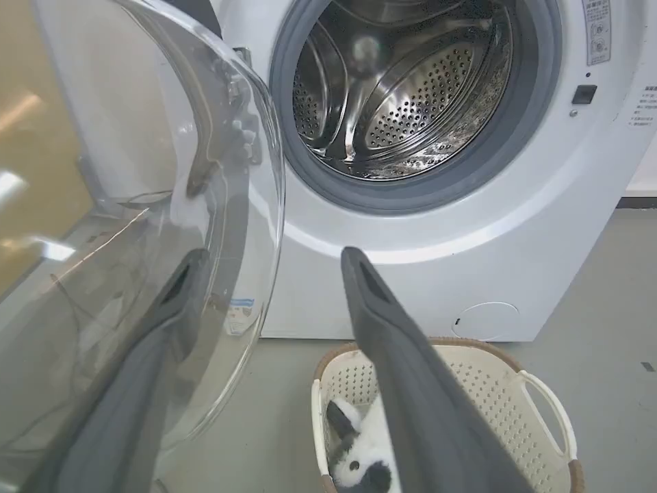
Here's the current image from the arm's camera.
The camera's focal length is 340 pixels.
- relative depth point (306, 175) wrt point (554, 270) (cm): -10
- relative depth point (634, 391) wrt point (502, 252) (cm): 10
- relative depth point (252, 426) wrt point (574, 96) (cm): 15
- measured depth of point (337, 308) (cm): 63
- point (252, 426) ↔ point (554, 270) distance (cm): 56
